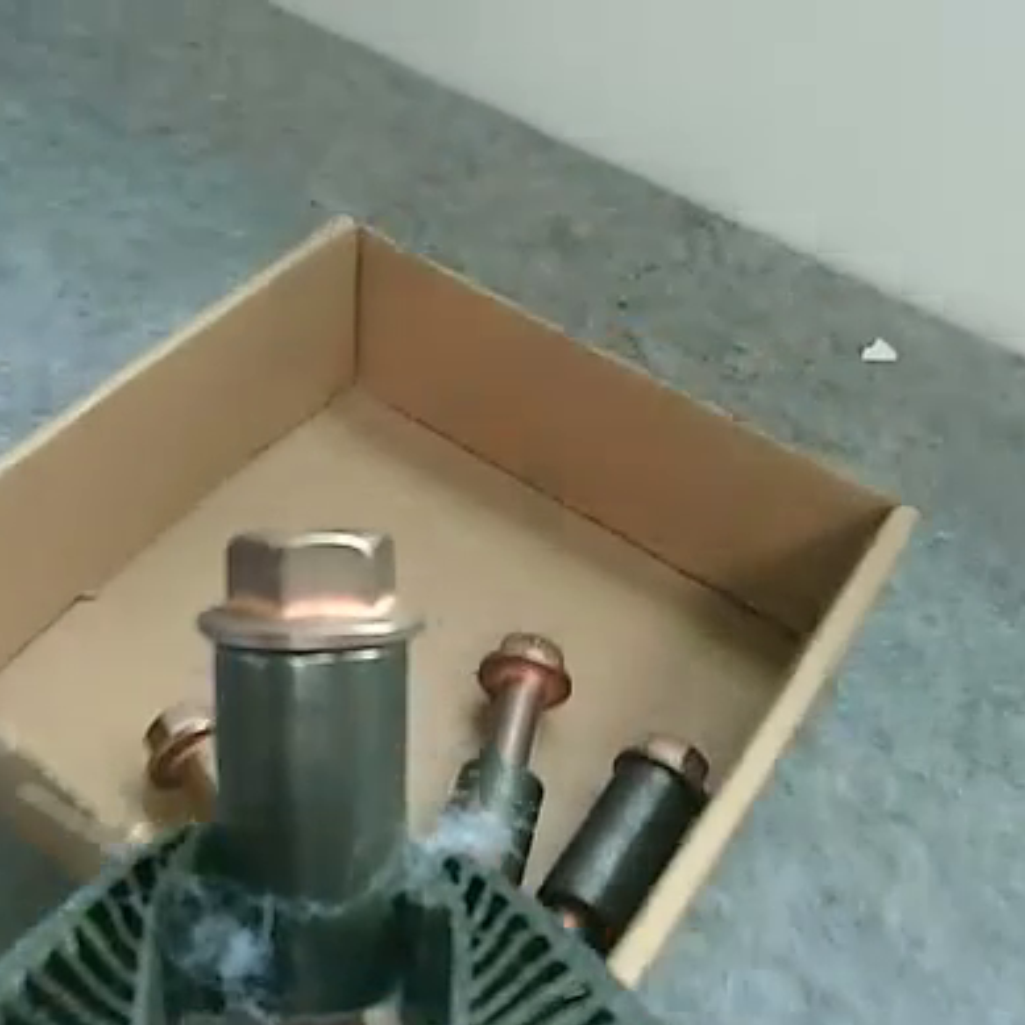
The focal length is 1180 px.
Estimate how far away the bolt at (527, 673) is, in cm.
26.6
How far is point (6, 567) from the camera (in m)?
0.247
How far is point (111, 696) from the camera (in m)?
0.262
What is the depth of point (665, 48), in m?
0.373
